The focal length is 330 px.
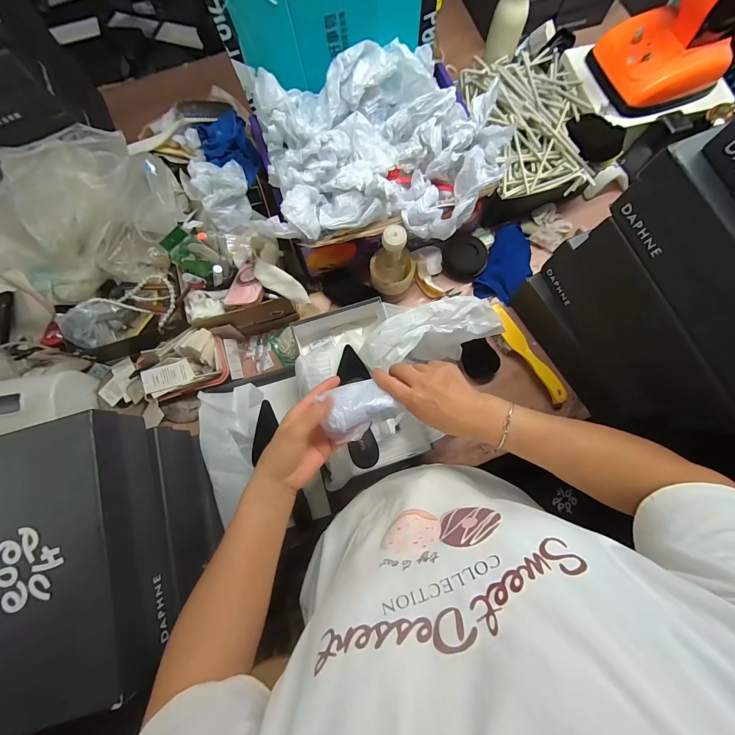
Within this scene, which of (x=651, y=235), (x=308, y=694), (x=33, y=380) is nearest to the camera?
(x=308, y=694)

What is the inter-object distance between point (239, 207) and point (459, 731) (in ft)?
2.48

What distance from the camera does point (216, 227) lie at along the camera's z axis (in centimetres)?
62.9

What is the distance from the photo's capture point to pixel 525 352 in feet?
2.10

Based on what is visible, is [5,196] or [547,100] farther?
[547,100]

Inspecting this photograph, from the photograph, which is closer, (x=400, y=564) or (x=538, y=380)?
(x=400, y=564)

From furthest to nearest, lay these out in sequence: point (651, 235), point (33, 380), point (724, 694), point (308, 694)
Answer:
point (33, 380) → point (651, 235) → point (308, 694) → point (724, 694)

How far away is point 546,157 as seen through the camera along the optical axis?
25.61 inches

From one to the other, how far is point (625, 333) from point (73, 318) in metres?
0.90

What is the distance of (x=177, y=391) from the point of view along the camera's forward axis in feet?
2.00

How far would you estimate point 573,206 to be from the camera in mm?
769

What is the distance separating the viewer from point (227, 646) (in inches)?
11.53

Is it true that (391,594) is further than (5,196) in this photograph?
No

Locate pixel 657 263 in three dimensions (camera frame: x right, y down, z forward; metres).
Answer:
(0.348, -0.125, 0.393)

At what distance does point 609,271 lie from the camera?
0.46 meters

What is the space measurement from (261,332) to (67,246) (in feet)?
1.14

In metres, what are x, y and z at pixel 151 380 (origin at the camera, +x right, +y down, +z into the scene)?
(-0.391, 0.023, 0.592)

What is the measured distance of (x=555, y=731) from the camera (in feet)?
0.49

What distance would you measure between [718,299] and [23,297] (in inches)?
46.41

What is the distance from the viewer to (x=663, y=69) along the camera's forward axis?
59.7cm

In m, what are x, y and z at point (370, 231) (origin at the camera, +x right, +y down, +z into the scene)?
(0.006, -0.242, 0.580)

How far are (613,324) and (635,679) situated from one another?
0.47m

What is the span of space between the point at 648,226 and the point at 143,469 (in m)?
0.70
